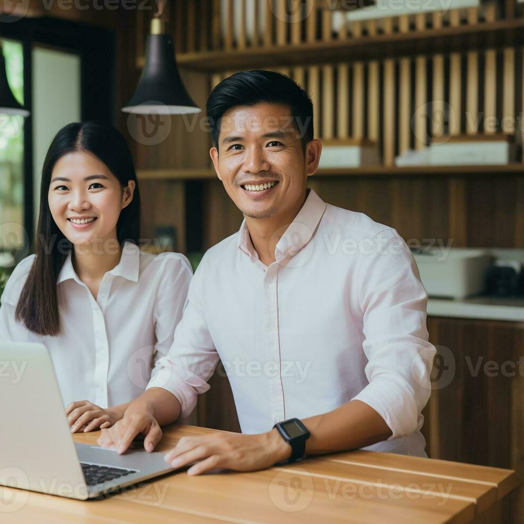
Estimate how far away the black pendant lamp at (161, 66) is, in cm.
222.5
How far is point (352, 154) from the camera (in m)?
3.438
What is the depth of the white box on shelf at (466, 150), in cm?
315.6
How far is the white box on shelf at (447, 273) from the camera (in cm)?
308.2
